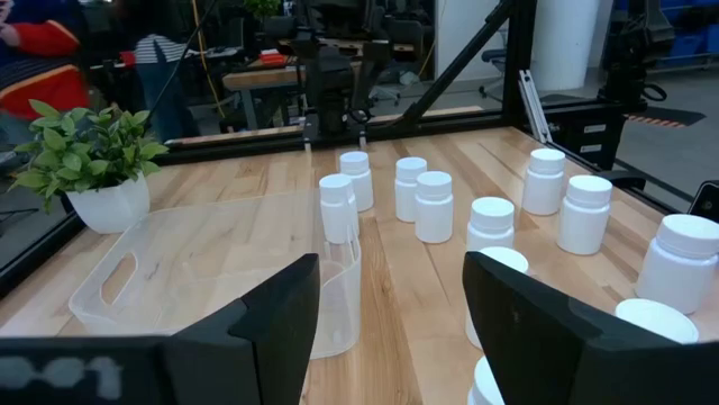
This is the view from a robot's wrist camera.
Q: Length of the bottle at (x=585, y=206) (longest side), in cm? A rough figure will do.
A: roughly 8 centimetres
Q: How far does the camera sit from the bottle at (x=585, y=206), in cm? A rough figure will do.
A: roughly 33 centimetres
